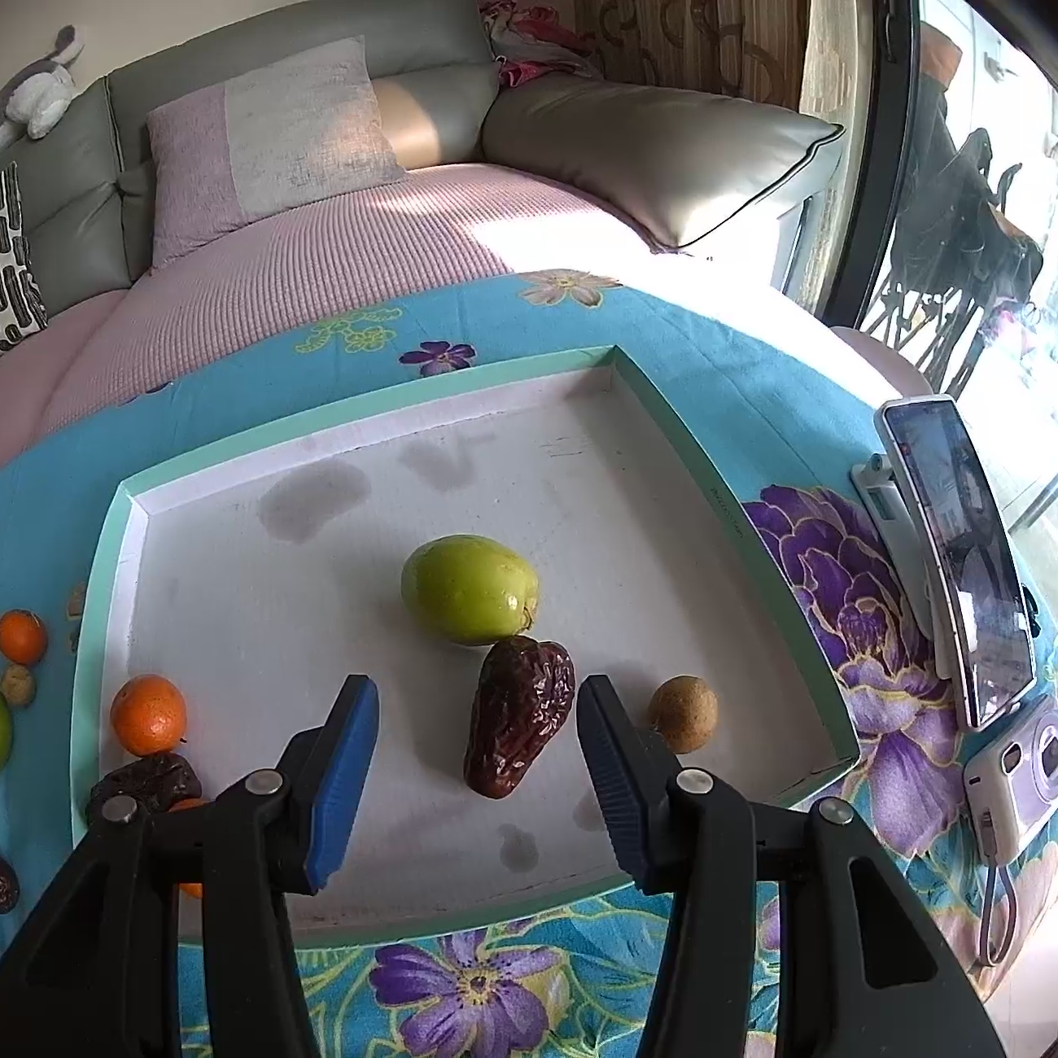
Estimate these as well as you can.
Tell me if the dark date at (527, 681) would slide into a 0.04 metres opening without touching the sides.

yes

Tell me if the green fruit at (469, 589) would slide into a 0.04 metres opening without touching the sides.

no

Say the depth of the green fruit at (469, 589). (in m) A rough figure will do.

Maybe 0.17 metres.

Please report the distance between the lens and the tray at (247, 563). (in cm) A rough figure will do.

About 22 centimetres.

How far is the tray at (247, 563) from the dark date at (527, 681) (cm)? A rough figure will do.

Straight line: 15 centimetres.

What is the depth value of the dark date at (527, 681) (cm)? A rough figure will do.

Its depth is about 15 centimetres.

